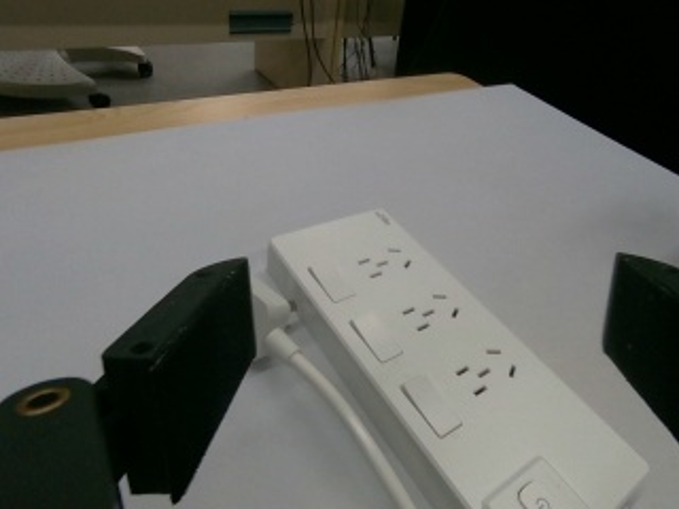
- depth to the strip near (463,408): 0.205 m.
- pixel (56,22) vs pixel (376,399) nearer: Pixel (376,399).
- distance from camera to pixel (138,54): 1.824 m.
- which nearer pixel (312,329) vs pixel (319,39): Pixel (312,329).
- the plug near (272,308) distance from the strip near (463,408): 0.100 m.
